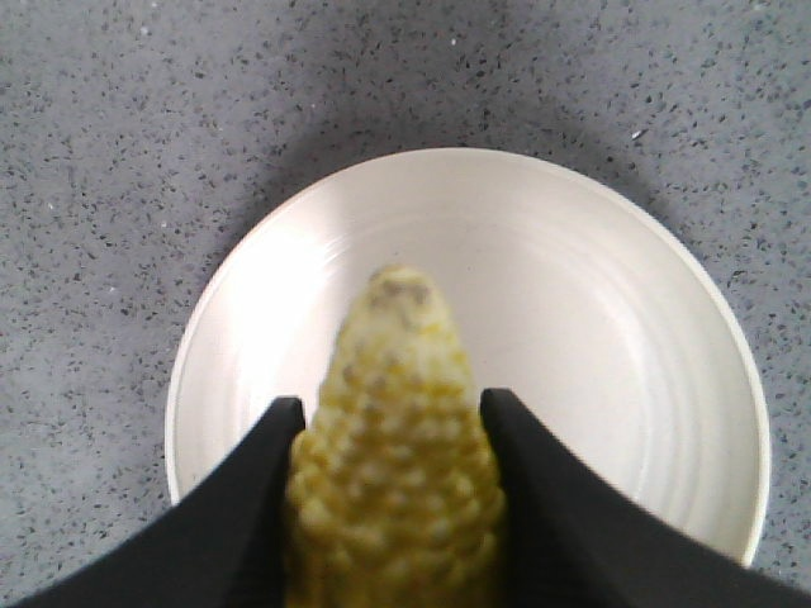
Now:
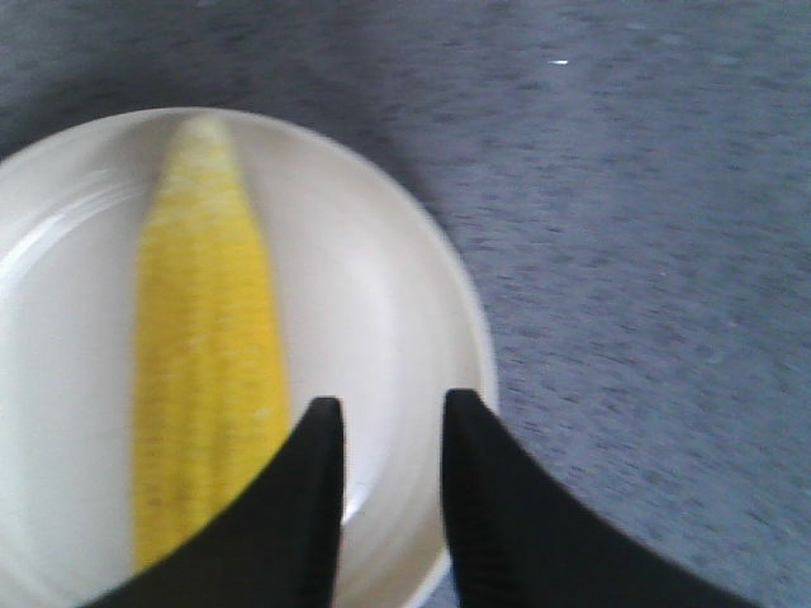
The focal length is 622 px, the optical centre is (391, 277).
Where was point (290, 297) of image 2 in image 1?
[525, 324]
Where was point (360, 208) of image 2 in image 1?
[604, 238]
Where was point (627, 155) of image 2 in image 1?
out of view
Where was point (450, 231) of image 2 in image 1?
[697, 263]
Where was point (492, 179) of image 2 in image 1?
[748, 208]
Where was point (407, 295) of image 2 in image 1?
[650, 329]
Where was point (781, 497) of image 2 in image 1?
out of view
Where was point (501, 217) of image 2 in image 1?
[757, 249]
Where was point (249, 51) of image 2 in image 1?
[493, 86]
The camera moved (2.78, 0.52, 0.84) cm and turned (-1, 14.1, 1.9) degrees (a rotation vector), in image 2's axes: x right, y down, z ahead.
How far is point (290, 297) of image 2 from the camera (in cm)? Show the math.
Match in image 1: (525, 324)
Lens distortion: small
Corrected for the turn = (525, 324) rotated by (1, -14.1, -1.9) degrees = (371, 310)
Parallax in x = 371 - 290 = 81 px
Pixels from centre = 371 - 391 = -20 px
Depth = (focal length * move right - pixels from centre * move ahead) / parallax = (622 * 2.78 - (-20) * 0.84) / 81 = (1729.16 - (-16.8)) / 81 = 1745.96 / 81 = 21.6 cm
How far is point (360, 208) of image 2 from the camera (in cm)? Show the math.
Match in image 1: (604, 238)
Lens distortion: small
Corrected for the turn = (604, 238) rotated by (1, -14.1, -1.9) degrees = (442, 225)
Parallax in x = 442 - 360 = 82 px
Pixels from centre = 442 - 391 = 51 px
Depth = (focal length * move right - pixels from centre * move ahead) / parallax = (622 * 2.78 - 51 * 0.84) / 82 = (1729.16 - 42.84) / 82 = 1686.32 / 82 = 20.6 cm
